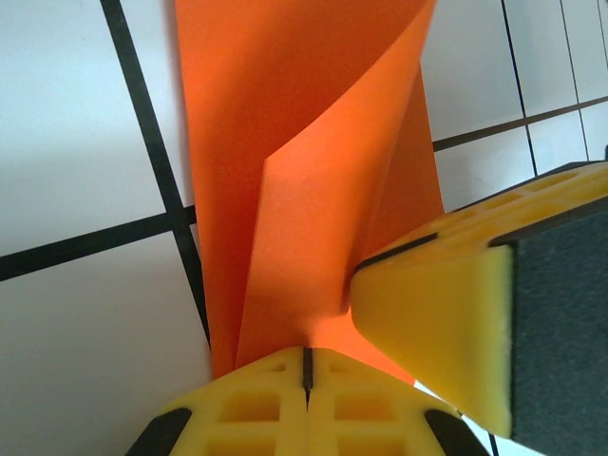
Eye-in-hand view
What is the distance between the camera and the paper near (313, 142), in m?
Answer:
Roughly 0.080 meters.
Find the distance between the paper near (313, 142) and the surface at (202, 296). Measure in m.
Answer:
Roughly 0.042 meters in a straight line.
How far is the surface at (391, 294) from me, looking through this camera, in m?
Answer:
Roughly 0.081 meters.
Let me know the depth of the surface at (268, 274). Measure in m.
Answer:
It's about 0.085 meters away.
Work out how far the surface at (92, 263) is from the camera's viewpoint. Measure in m.
Answer:
About 0.071 meters.
